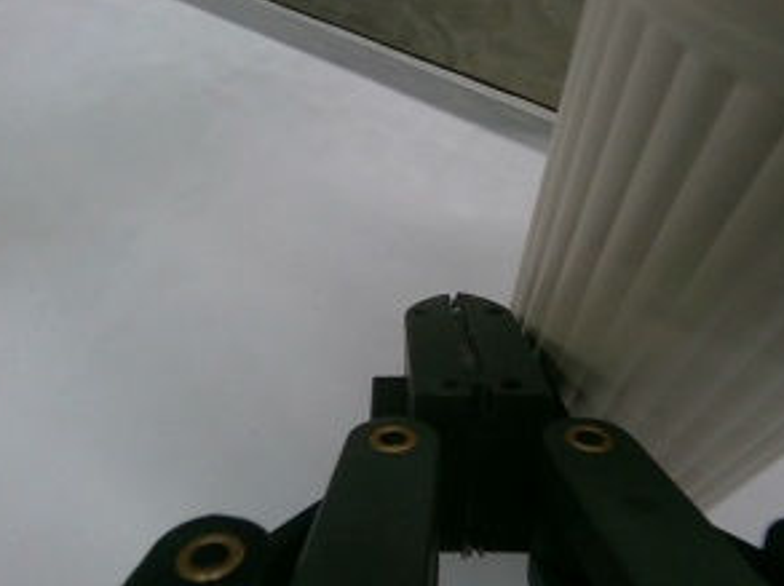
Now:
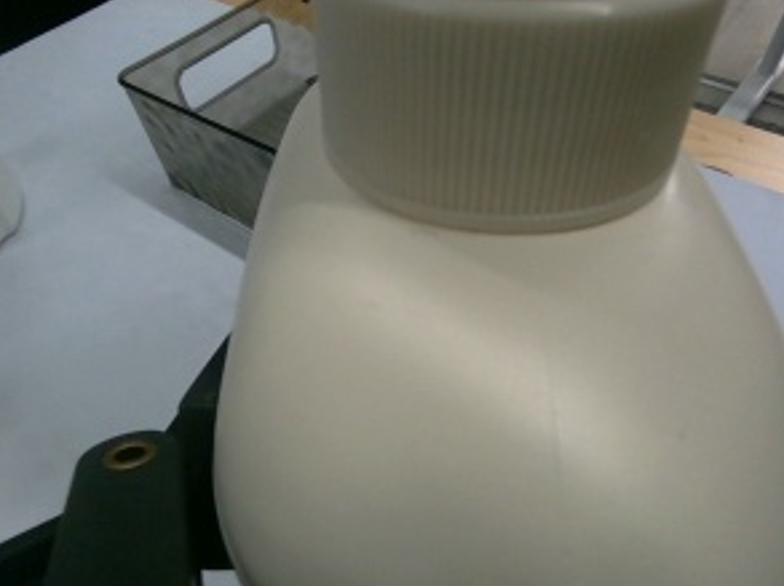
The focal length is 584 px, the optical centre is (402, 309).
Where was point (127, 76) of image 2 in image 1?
out of view
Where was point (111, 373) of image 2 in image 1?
[78, 143]
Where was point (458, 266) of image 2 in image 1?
out of view
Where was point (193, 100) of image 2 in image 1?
out of view
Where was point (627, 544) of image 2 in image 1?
out of view
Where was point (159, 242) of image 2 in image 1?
[144, 14]
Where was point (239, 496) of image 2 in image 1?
out of view
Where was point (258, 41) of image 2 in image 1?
out of view
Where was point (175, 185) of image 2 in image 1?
out of view
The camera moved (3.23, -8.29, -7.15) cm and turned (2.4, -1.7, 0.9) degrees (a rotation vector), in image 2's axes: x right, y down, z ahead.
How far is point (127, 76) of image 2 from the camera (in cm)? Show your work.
Same point in image 1: out of view, so can't triangulate
Depth by eye ~ 32.5 cm
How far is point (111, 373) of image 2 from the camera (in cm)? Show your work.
Same point in image 1: (78, 143)
Lens distortion: small
With the camera's turn undone = (78, 143) rotated by (-2.4, 1.7, -0.9) degrees = (101, 176)
Disparity in y = 176 - 373 = -197 px
Pixels from centre = 176 - 309 = -133 px
Depth = (focal length * move down - pixels from centre * move ahead) / disparity = (584 * (-8.29) - (-133) * (-7.15)) / (-197) = (-4841.36 - 950.95) / (-197) = -5792.31 / (-197) = 29.4 cm
